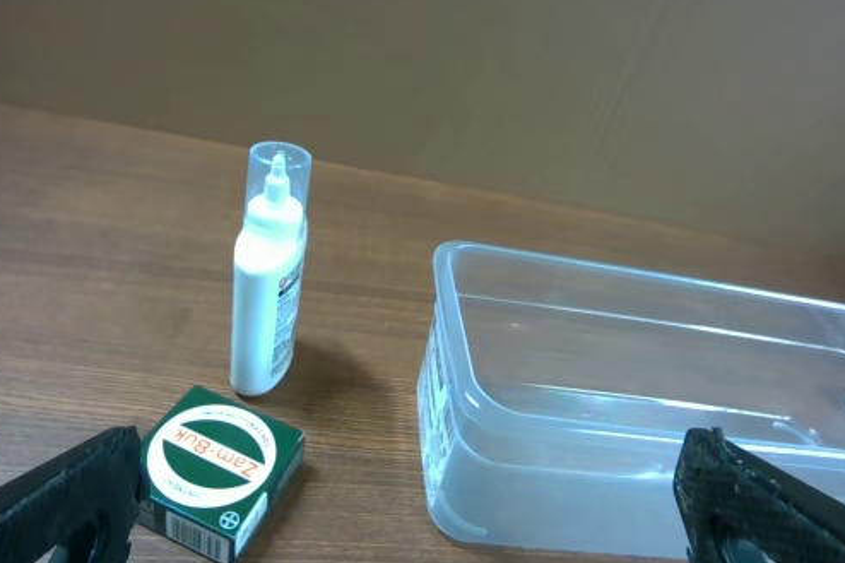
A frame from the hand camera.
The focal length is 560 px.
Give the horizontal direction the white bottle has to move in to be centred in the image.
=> Right
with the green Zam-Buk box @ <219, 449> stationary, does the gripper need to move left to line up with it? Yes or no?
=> Yes
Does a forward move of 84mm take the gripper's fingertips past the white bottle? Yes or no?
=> No
